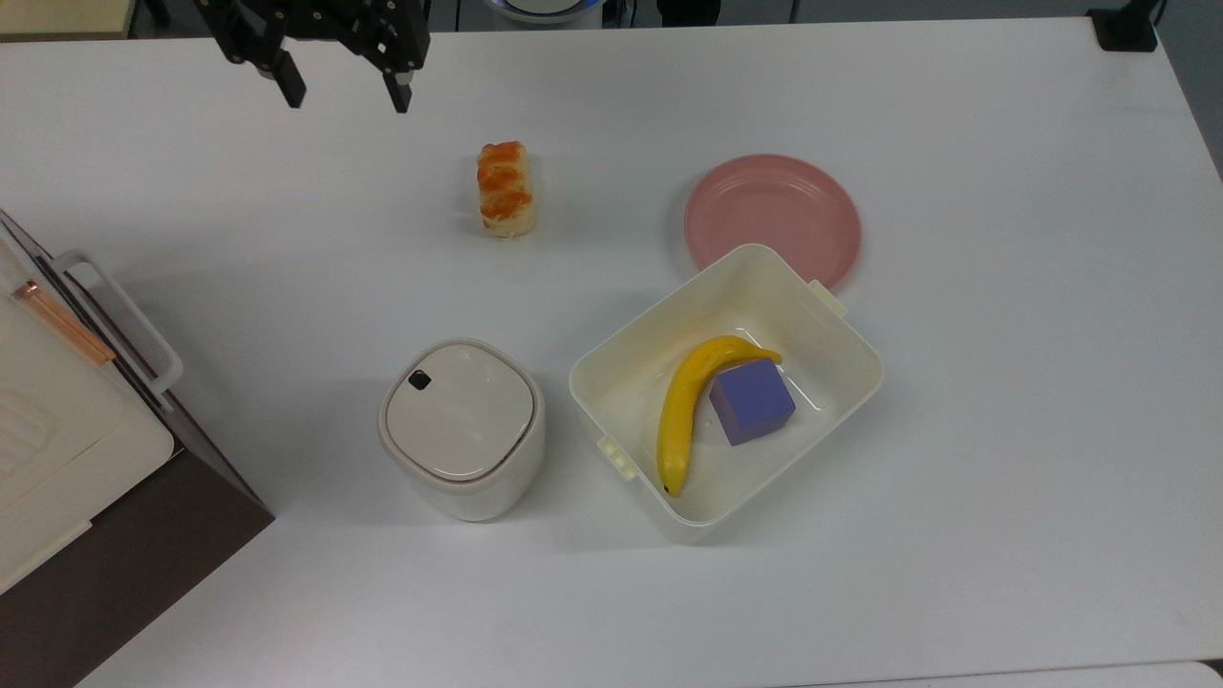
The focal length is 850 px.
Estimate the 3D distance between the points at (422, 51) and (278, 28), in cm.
9.1
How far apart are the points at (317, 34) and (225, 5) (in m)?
0.060
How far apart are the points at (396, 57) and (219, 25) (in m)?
0.115
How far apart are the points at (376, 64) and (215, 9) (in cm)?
10.4
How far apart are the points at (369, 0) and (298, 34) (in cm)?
6.0
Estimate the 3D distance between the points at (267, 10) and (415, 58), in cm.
9.6
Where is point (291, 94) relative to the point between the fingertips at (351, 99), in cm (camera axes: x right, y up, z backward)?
-3.9, 0.1, 1.2
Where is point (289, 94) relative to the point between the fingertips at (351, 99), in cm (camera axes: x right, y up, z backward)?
-4.0, 0.0, 1.5
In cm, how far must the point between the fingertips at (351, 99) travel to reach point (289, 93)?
4.3
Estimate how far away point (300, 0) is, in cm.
53.7
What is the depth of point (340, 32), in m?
0.550
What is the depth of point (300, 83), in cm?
62.9
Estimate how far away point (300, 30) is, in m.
0.560
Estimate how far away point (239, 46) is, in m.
0.578
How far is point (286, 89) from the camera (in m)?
0.611
